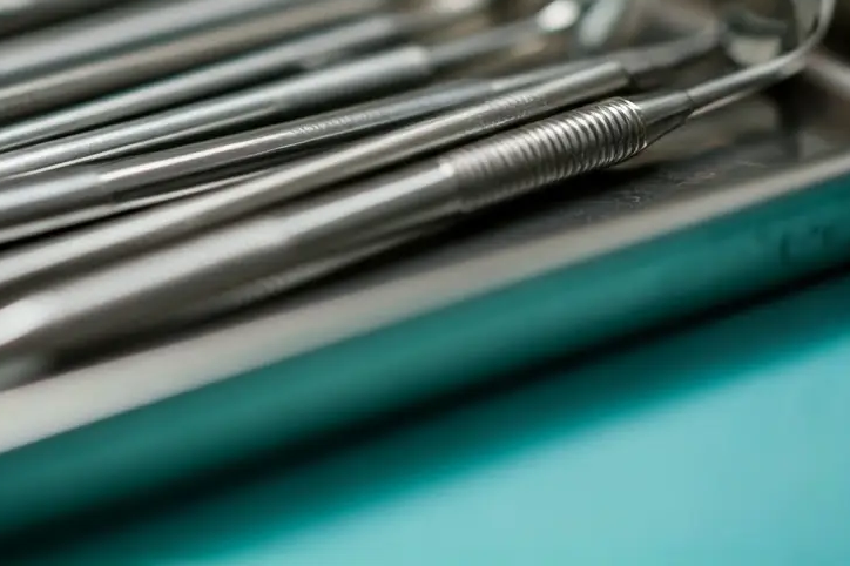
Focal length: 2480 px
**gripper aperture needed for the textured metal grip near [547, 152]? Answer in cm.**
0.8

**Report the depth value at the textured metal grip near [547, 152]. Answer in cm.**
33.0

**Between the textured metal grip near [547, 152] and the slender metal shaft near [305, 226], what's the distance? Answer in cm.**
3.9

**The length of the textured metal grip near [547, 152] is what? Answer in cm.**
2.7

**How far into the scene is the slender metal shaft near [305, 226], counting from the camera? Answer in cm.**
31.2

